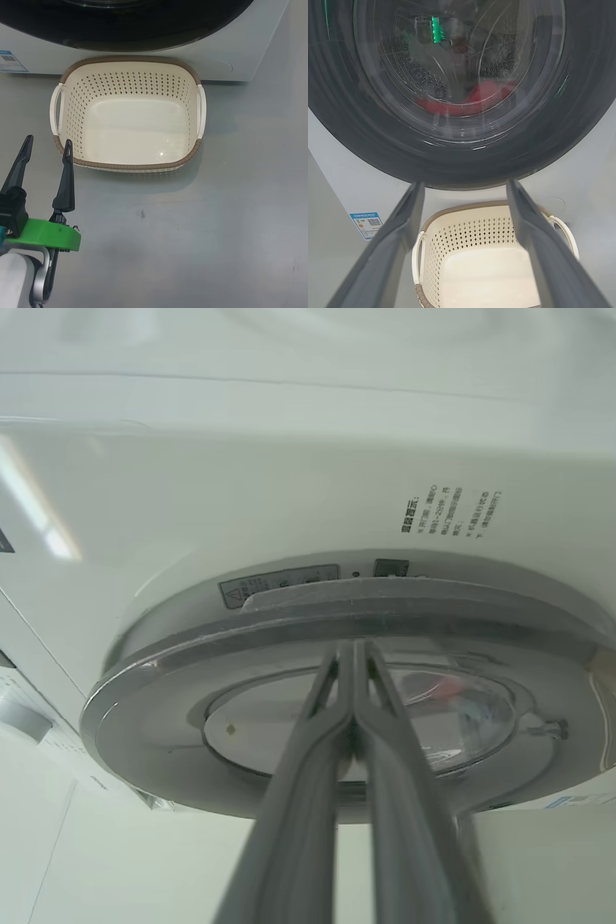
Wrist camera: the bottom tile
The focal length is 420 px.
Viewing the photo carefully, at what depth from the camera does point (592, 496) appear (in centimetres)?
15.7

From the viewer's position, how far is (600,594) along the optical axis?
0.197m

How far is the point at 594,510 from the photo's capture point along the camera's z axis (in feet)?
0.532

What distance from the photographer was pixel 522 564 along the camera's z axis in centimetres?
18.6

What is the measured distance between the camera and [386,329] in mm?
171

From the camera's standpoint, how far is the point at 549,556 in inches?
7.18

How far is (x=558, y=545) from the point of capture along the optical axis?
0.178 m
